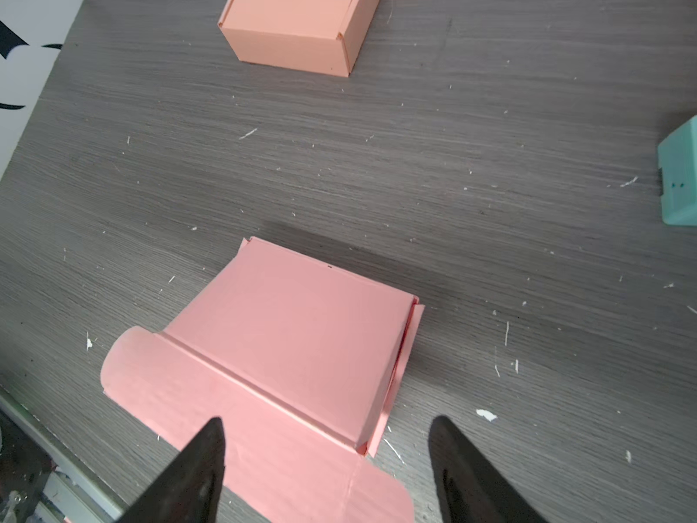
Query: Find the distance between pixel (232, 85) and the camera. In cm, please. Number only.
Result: 34.6
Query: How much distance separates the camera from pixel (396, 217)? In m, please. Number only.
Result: 0.264
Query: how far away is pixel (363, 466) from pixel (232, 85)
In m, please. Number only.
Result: 0.386
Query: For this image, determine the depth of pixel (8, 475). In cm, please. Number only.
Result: 29.6
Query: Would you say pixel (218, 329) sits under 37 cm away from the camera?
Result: Yes.
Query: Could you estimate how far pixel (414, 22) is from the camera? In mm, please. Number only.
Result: 302
